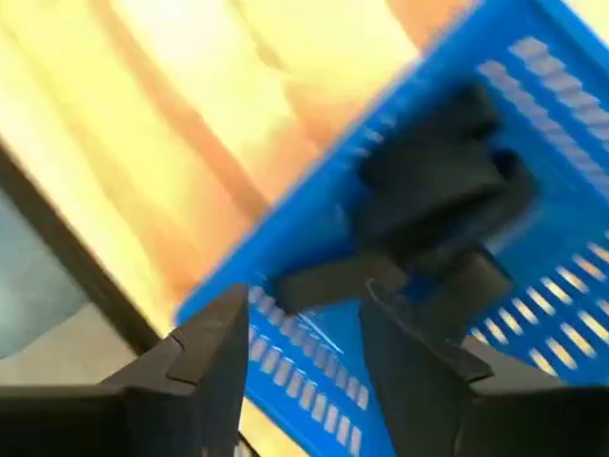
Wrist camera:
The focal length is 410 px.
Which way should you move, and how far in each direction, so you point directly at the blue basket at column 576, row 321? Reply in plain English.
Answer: Just 99 mm to the right and 27 mm down.
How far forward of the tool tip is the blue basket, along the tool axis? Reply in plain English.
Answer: Roughly 29 mm.
